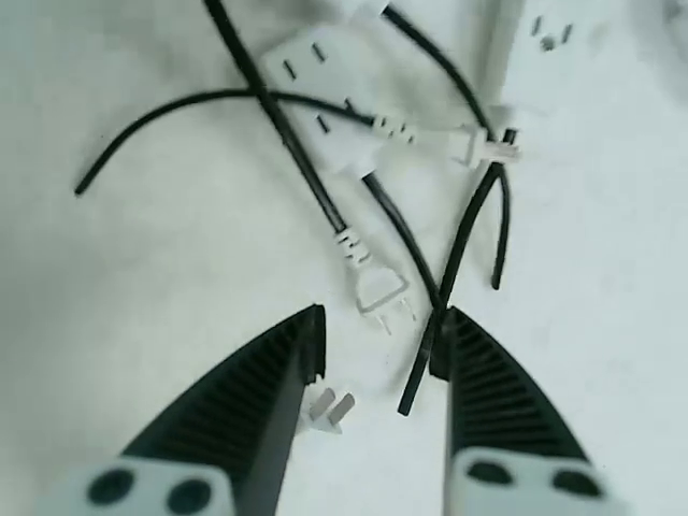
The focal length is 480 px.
the plug at x=378, y=288 z-depth (centimetres) = 21.3
closest to lens, pixel x=486, y=478 or pixel x=615, y=244 = pixel x=486, y=478
direct distance the plug at x=378, y=288–pixel x=486, y=478 (centimetres) = 14.0
pixel x=641, y=231 depth estimate (centimetres) = 22.6
d(pixel x=65, y=95, pixel x=390, y=499) (centimetres) = 22.5
pixel x=65, y=95 camera depth (centimetres) = 18.0
pixel x=390, y=499 z distance from camera (centimetres) = 23.7
